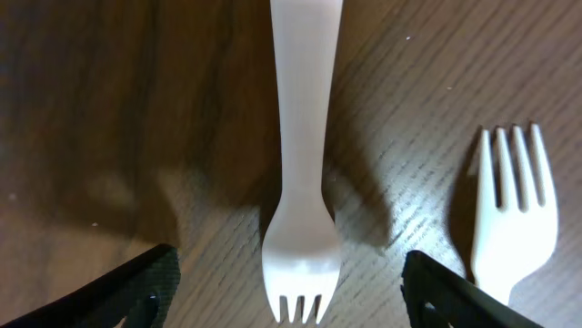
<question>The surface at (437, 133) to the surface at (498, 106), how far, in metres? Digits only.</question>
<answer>0.019</answer>
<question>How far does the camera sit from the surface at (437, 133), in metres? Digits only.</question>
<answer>0.091</answer>
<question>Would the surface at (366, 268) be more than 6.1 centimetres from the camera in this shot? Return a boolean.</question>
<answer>True</answer>
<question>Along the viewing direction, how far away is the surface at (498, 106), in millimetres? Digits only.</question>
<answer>88</answer>
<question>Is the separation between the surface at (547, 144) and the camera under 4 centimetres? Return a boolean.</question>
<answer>False</answer>
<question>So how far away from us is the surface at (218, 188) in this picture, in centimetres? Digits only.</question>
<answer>9.6</answer>
